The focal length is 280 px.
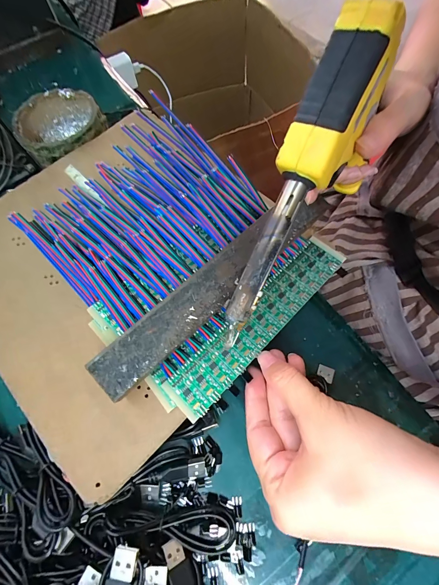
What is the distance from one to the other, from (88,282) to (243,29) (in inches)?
43.89

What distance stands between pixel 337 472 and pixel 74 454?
0.158 m

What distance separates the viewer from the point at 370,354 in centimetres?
22.8

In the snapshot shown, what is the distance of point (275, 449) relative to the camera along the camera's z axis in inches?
6.11

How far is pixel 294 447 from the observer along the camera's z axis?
0.159 meters

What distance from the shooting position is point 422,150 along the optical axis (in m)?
0.185

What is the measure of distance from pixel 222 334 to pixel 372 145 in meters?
0.152

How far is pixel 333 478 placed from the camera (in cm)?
12.5

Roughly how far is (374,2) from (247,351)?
191 mm

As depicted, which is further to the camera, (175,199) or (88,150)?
(88,150)

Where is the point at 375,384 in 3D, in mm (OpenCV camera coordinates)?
(123, 73, 218)

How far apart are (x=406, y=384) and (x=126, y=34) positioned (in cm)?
86.0

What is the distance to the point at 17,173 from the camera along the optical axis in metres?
0.294

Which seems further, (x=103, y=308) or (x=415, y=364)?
(x=415, y=364)

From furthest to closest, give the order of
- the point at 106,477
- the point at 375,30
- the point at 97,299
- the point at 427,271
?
the point at 427,271 → the point at 97,299 → the point at 106,477 → the point at 375,30

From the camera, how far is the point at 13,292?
224mm

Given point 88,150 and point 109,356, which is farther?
point 88,150

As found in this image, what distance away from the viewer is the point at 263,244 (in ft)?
0.519

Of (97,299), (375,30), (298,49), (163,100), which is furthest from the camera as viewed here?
(298,49)

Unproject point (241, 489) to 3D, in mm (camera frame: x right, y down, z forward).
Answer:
(16, 139, 195)

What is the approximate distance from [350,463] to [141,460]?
124 mm

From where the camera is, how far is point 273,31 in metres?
0.944

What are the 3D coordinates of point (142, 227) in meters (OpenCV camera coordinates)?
(-0.061, -0.051, 0.218)
